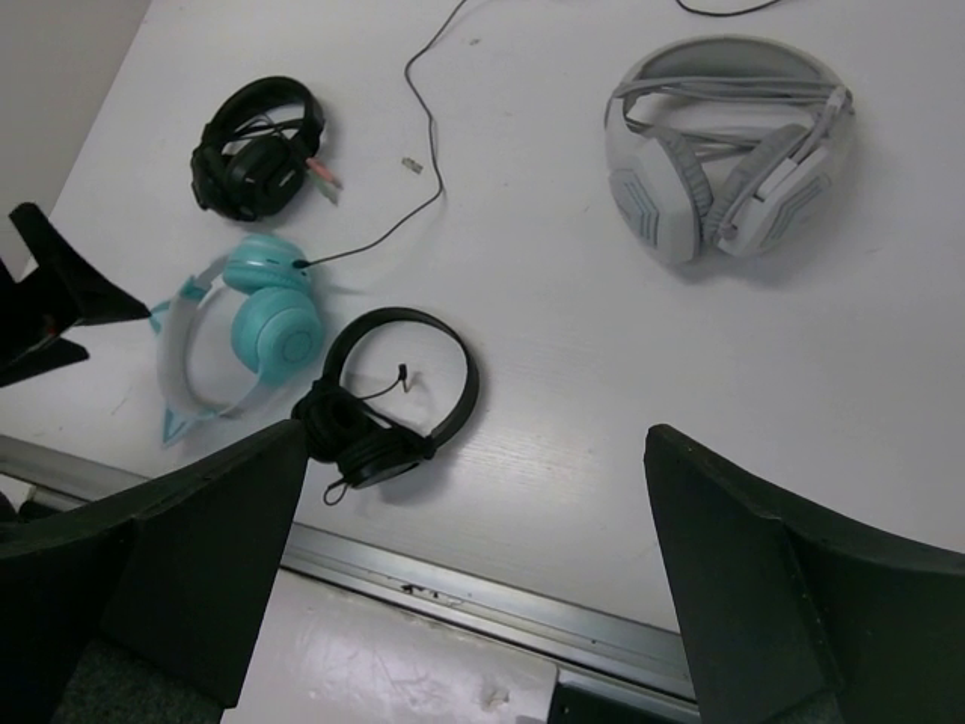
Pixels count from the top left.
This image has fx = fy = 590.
In the gripper's forward direction, the gap from the tips to the teal headphones at (264, 317) measures 292 mm.
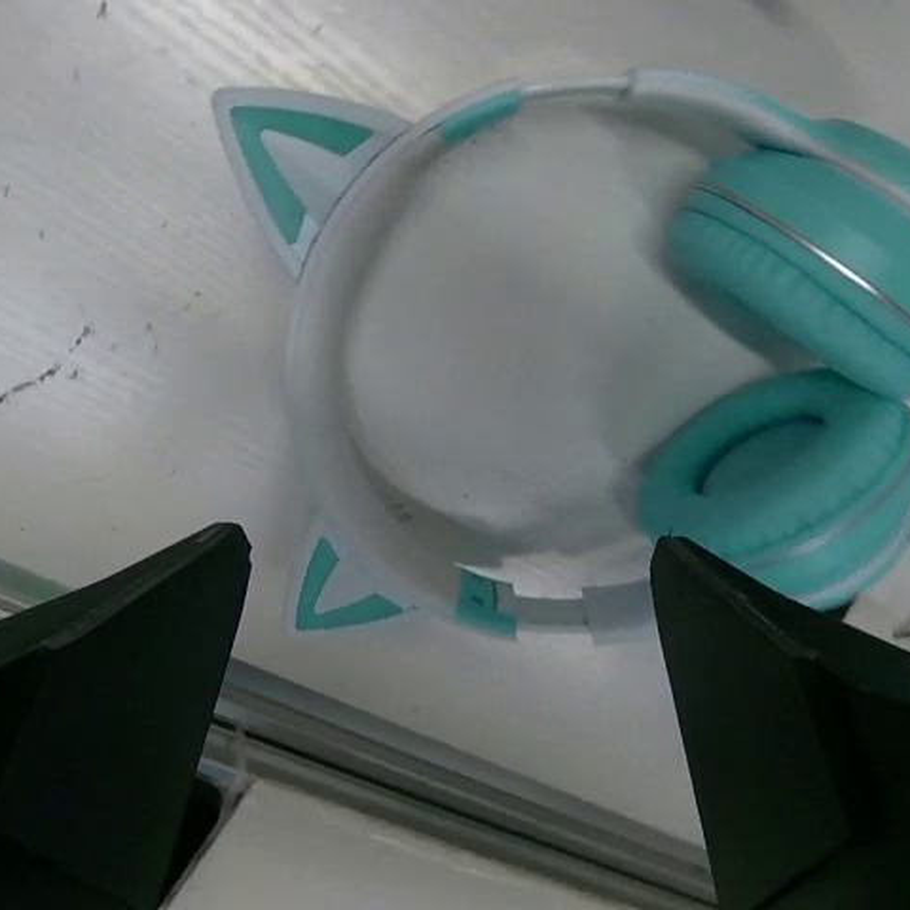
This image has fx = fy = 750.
In the gripper's forward direction, the gap from the tips to the pale cat-eared headband at (325, 361) measures 97 mm.
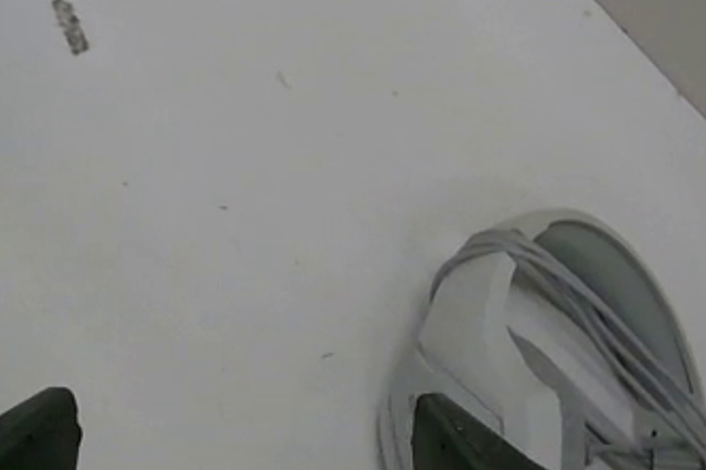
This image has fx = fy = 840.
In the gripper's forward direction, the gap from the tips to the scrap at (69, 24) measures 282 mm.
